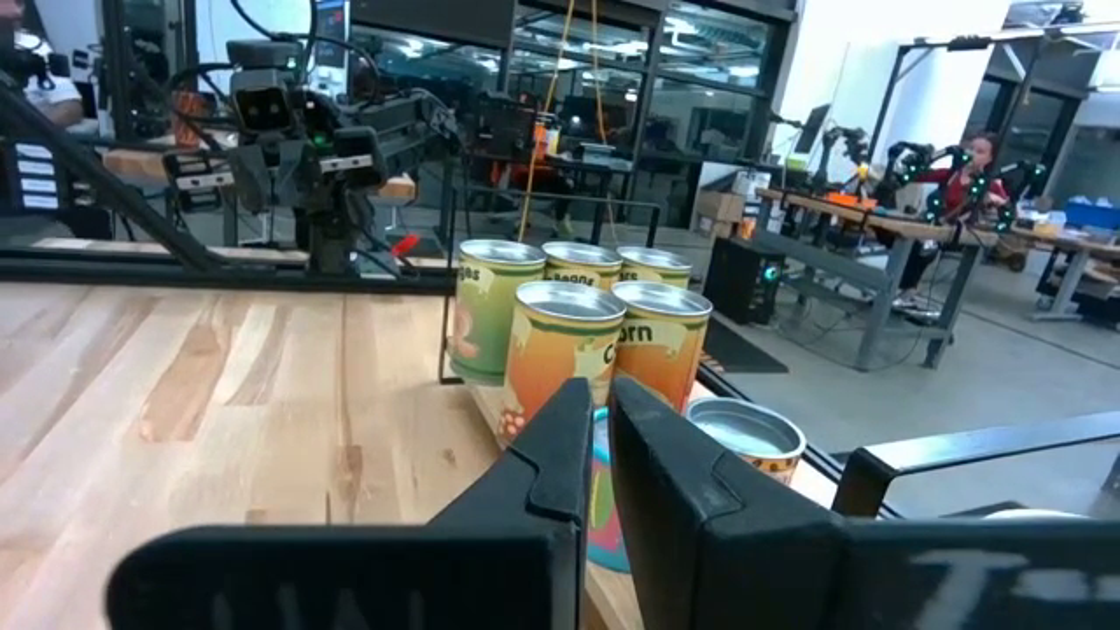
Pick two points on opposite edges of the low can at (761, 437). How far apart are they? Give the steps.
Physical span ≈ 5.9 cm
Edge pixels: (698, 399), (799, 460)
Span in the image = sqrt((799 - 698)^2 + (460 - 399)^2) = 118 px
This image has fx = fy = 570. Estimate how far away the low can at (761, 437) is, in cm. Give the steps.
Depth = focal length * physical span / span in the image = 570 * 5.9 / 118 = 28.5 cm
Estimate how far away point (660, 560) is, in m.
0.07
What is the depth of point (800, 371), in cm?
292.9
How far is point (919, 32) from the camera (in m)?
4.13
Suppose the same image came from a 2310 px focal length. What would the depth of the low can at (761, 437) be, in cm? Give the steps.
Depth = focal length * physical span / span in the image = 2310 * 5.9 / 118 = 115.5 cm
